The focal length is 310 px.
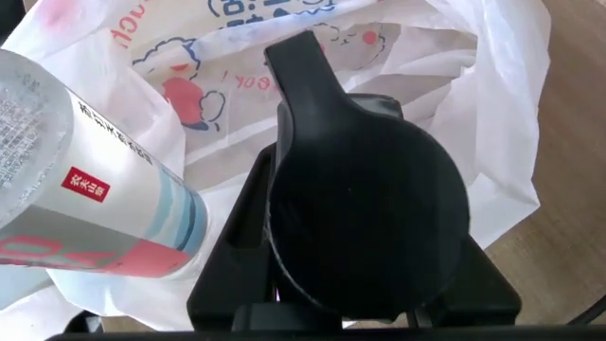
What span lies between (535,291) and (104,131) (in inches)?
9.64

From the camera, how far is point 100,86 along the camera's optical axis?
0.654 ft

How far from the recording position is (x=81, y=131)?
86mm

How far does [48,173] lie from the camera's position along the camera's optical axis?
78 mm

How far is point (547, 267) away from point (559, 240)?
0.021 metres

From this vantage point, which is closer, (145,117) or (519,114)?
(519,114)

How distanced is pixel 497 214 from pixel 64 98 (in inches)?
6.77

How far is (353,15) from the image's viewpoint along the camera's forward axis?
0.241 m

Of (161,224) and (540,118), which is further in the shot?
(540,118)

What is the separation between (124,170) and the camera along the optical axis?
10.4cm

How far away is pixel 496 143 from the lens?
0.158 meters

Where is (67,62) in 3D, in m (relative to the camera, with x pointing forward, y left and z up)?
(0.176, 0.135, 0.062)

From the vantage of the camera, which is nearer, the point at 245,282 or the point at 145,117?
the point at 245,282

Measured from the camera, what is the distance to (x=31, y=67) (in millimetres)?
82

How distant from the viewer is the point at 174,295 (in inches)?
6.38

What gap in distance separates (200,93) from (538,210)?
26.5 cm

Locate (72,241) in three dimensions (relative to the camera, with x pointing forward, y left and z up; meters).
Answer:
(0.094, 0.071, -0.022)
